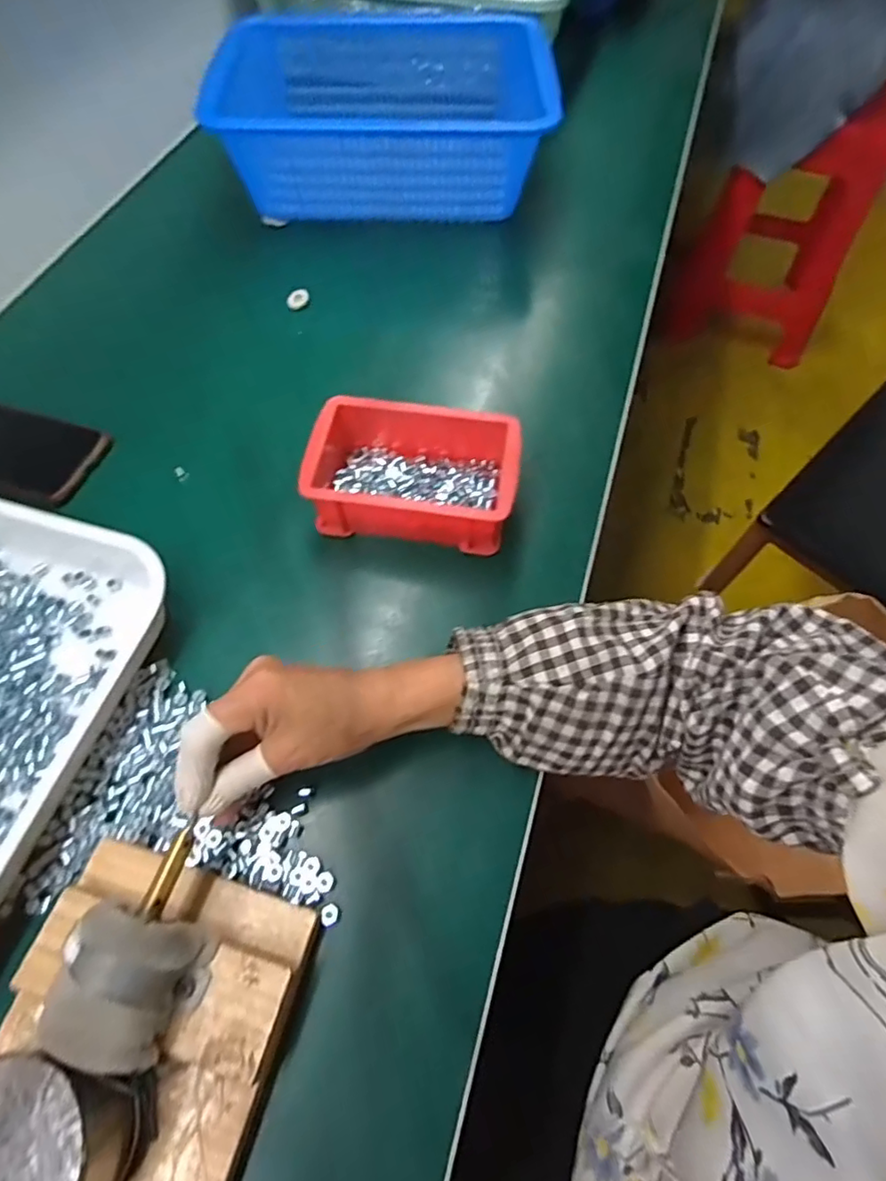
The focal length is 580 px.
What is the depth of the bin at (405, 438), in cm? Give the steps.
Endpoints: (301, 462), (517, 490)
Physical span: about 16.5 cm
Span in the image = sqrt((517 - 301)^2 + (490 - 462)^2) = 218 px
Distance = focal length * physical span / span in the image = 580 * 16.5 / 218 = 43.9 cm
